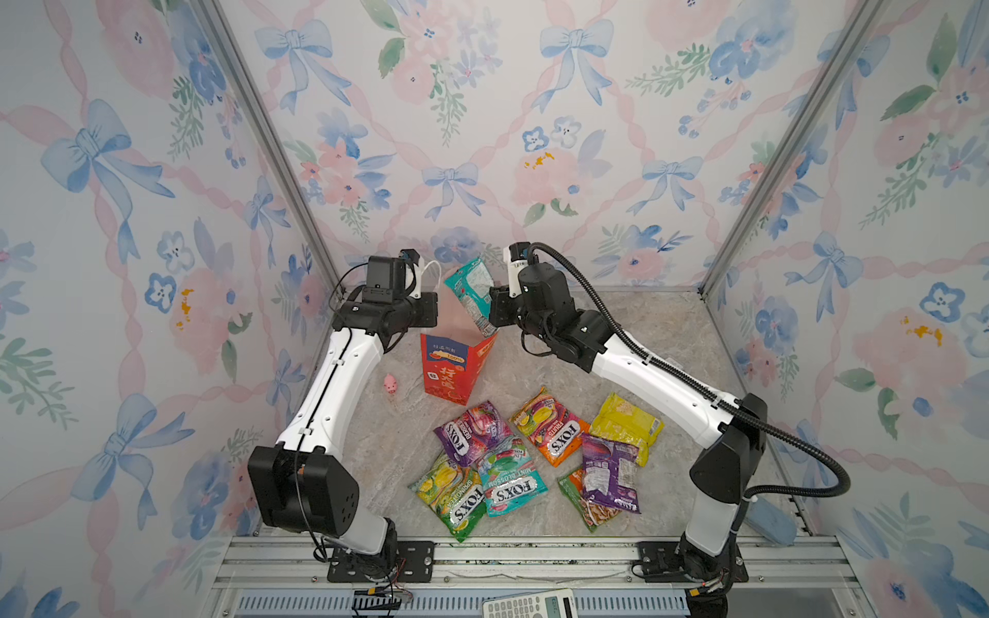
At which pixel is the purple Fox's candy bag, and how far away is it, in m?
(464, 439), 0.868 m
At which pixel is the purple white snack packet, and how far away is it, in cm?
(609, 466), 83.7 cm
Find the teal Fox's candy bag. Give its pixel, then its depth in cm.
(509, 477), 82.6 cm
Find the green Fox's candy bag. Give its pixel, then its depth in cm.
(454, 493), 80.7 cm
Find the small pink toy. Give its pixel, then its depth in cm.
(389, 383), 98.8 cm
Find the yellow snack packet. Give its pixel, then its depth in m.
(617, 419), 0.919 m
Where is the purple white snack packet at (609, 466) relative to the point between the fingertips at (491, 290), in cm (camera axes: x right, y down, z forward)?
25.6, 37.6, 7.3
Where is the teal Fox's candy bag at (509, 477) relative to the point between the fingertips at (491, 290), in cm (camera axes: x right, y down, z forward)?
3.8, 39.5, 6.2
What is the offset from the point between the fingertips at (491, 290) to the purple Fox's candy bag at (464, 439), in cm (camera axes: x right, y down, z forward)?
-6.2, 32.6, 10.4
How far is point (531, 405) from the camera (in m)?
0.946
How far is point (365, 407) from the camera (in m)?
0.970
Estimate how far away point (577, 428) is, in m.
0.915
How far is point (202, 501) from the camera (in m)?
0.698
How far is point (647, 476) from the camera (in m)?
0.869
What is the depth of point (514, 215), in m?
1.072
